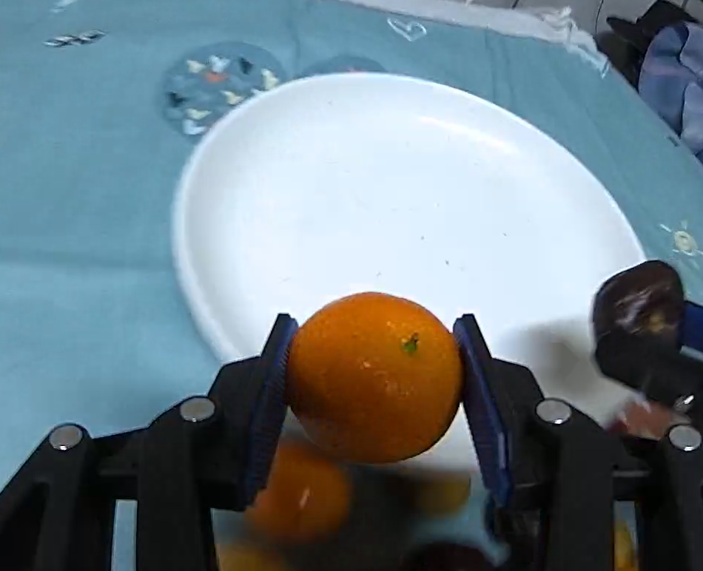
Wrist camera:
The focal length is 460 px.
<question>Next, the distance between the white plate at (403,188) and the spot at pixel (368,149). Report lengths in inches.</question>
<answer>The distance is about 1.4 inches.</answer>
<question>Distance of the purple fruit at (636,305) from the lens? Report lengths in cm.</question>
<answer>Approximately 13.6 centimetres.</answer>
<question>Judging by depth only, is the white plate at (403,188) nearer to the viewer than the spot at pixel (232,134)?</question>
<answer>no</answer>
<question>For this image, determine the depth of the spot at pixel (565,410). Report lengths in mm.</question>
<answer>Around 79 millimetres.</answer>
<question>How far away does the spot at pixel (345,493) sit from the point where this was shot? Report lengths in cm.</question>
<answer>That's 14.4 centimetres.</answer>
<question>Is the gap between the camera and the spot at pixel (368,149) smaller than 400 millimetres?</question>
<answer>yes</answer>
